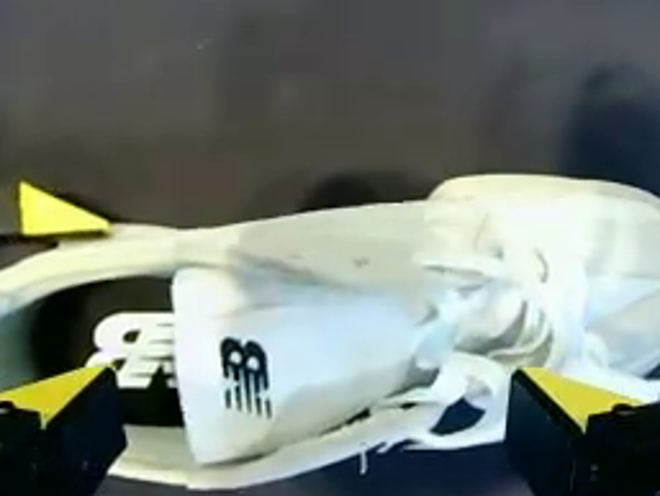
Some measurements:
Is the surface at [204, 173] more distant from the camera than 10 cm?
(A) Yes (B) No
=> A
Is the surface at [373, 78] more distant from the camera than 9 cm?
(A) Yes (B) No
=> A
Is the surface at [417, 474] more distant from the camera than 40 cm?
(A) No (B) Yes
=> A
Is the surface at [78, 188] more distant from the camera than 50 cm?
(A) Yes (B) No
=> B
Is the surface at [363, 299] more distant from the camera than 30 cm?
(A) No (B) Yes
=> A
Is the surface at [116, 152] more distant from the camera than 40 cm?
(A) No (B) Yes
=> A
